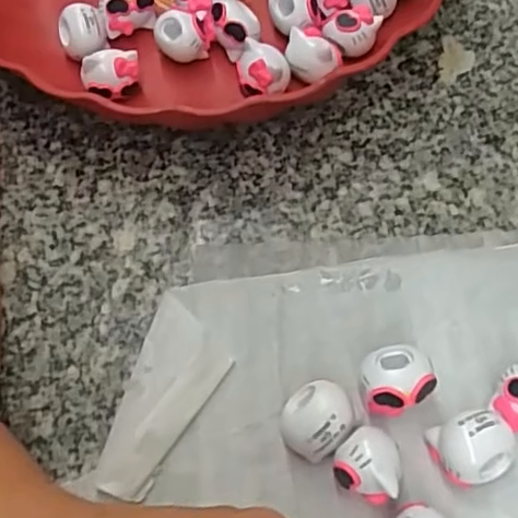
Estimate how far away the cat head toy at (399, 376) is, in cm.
23.3
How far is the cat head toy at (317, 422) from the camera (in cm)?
22.8
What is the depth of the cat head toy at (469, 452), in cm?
22.1
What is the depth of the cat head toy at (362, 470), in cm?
21.9
